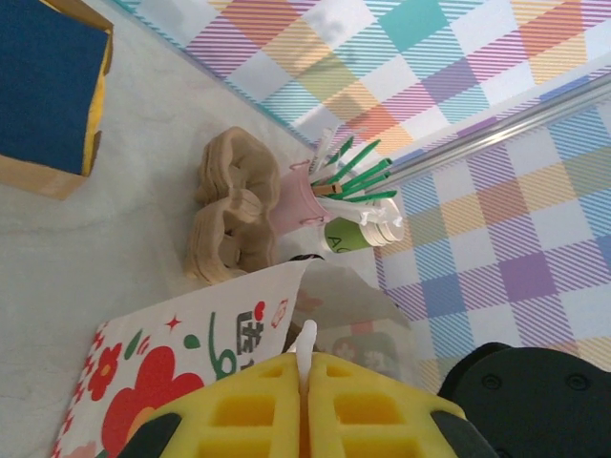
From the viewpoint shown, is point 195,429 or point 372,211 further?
point 372,211

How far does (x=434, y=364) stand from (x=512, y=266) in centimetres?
26.9

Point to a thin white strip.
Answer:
[305,340]

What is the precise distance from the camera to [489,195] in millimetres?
855

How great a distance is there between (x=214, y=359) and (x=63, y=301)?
0.259 meters

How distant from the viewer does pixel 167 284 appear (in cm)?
43.9

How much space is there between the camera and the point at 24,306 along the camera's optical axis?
0.321 meters

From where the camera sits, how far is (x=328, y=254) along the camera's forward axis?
2.458ft

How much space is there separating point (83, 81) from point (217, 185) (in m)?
0.177

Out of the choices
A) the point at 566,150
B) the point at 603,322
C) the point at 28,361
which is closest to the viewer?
the point at 28,361

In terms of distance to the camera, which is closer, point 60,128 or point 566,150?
point 60,128

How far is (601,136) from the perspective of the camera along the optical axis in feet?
2.447

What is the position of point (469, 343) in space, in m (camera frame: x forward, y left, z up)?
(0.793, -0.360, -0.240)

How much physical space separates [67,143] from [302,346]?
367 millimetres

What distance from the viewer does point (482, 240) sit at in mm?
836

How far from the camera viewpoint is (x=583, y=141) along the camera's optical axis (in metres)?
0.763

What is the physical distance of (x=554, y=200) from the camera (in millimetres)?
768

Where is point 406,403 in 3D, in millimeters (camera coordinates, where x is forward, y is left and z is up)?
(65, -19, -30)
